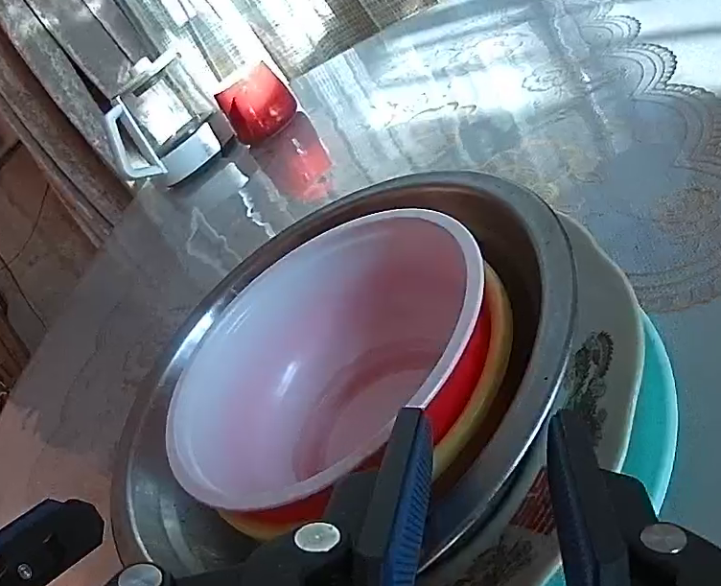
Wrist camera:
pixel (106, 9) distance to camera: 1.100 m
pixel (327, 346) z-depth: 0.227 m
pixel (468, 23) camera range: 0.653 m
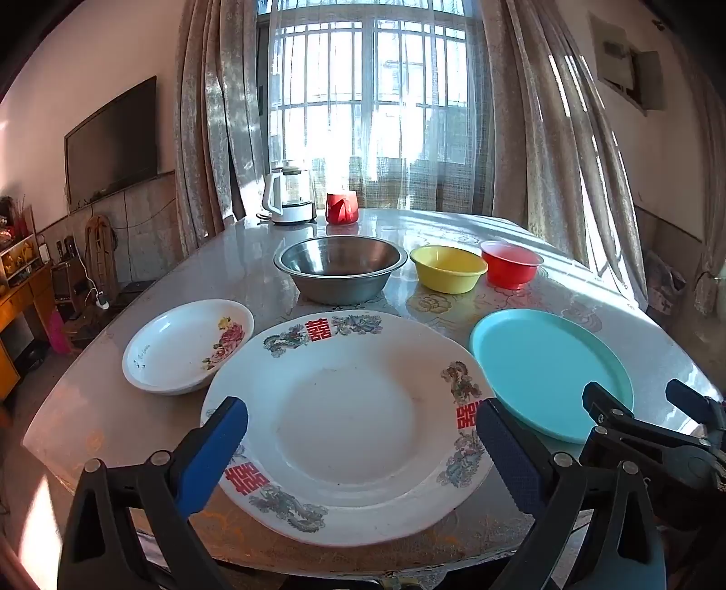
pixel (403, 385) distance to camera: 0.220 m
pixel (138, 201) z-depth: 1.120 m
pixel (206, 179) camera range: 1.024 m
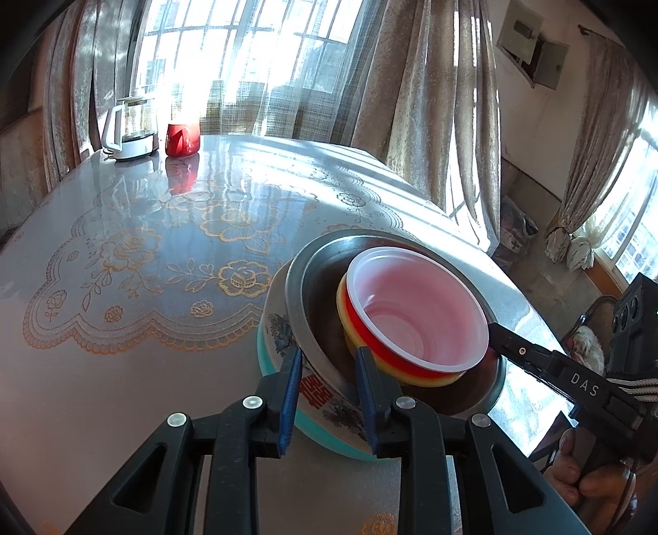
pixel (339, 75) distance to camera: 0.823 m
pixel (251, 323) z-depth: 0.217 m
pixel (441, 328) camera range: 0.184 m
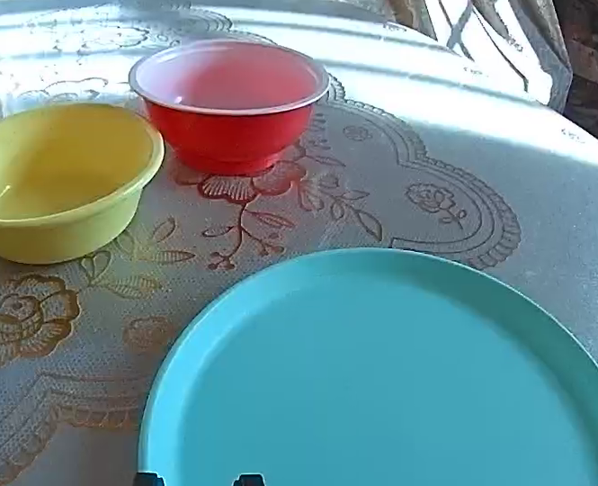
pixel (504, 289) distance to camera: 0.260 m
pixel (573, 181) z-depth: 0.391 m
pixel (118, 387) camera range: 0.204 m
